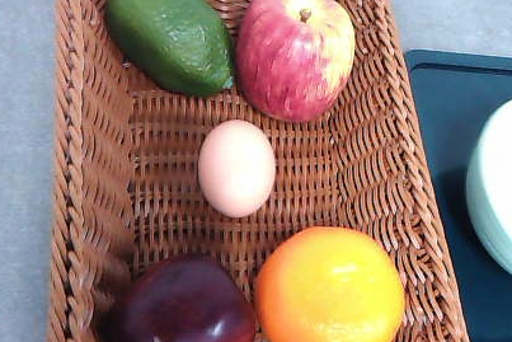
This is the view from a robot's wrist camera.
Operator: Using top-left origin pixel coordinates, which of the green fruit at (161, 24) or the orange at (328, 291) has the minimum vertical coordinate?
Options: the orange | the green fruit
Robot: the green fruit
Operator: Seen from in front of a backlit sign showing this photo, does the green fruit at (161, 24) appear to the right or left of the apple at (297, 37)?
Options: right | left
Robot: left
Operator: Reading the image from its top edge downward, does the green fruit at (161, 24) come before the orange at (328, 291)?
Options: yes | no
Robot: yes
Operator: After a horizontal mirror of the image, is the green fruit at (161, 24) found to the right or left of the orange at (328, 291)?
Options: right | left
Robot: right
